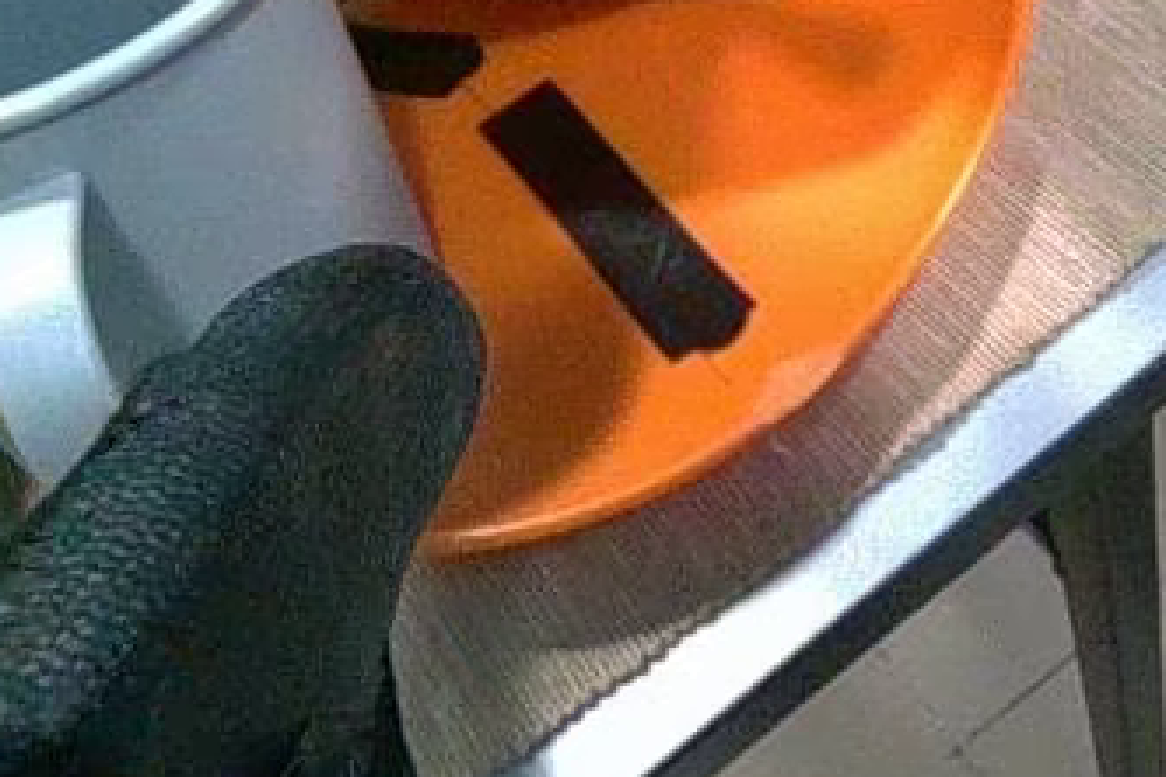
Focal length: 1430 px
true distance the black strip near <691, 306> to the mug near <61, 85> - 10.8 cm
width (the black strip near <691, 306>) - 1.6 cm
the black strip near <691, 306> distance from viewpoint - 24.5 cm
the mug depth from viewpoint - 16.8 cm
